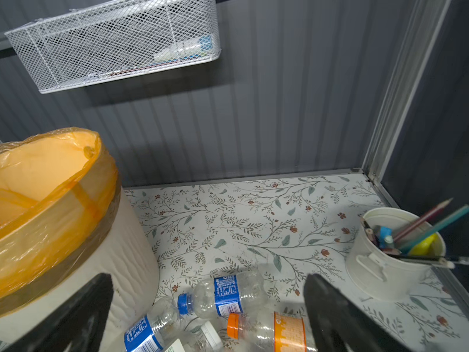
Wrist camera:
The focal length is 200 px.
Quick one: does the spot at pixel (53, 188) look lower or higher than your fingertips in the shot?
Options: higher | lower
higher

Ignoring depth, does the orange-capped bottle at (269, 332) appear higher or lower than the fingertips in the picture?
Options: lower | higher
lower

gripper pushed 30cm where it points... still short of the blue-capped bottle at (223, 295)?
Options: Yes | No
No

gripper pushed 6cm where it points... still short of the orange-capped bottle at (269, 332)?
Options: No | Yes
Yes

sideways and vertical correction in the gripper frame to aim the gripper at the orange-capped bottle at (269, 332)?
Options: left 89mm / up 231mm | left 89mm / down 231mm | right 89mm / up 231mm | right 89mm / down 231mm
right 89mm / down 231mm

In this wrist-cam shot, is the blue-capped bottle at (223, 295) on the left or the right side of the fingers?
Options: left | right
right

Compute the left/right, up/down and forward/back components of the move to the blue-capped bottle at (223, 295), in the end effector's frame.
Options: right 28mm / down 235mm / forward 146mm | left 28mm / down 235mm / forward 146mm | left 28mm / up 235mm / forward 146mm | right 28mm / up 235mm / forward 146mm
right 28mm / down 235mm / forward 146mm

